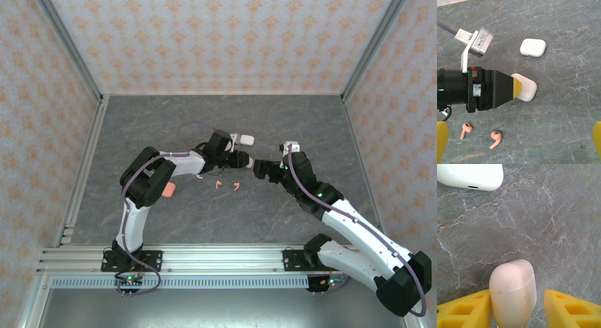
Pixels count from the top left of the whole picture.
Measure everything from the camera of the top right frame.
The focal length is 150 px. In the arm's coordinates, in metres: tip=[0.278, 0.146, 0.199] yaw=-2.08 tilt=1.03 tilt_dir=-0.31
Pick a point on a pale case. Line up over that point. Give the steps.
Pale case: at (527, 91)
Going straight down, the gripper lands at: (554, 148)
Gap right in the picture ≈ -0.037 m
Gap up in the picture ≈ 0.102 m
Picture right, in the arm's axes = (cos(yaw), sin(yaw)) = (cos(-2.08), sin(-2.08)) = (-0.487, -0.873)
Picture up, in the arm's axes = (-sin(yaw), cos(yaw)) = (0.873, -0.487)
Move = gap right × picture right + gap up × picture up = -0.037 × (-0.487, -0.873) + 0.102 × (0.873, -0.487) = (0.107, -0.017) m
New position = tip + move = (0.278, 0.146) + (0.107, -0.017) = (0.385, 0.129) m
Distance to move = √(0.107² + (-0.017)²) = 0.108 m
Lined up before moving (within 0.02 m)? 0.108 ≥ 0.02, so no
